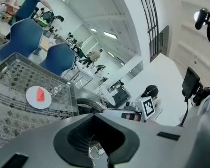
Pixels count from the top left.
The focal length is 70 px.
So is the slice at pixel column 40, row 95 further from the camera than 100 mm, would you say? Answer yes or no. Yes
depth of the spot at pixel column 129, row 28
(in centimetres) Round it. Around 219 cm
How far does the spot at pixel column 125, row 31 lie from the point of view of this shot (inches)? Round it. Around 98 in
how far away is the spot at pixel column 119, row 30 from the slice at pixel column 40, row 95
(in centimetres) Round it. Around 357 cm
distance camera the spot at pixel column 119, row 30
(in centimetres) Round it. Around 268 cm
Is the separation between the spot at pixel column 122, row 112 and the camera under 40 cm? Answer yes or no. Yes
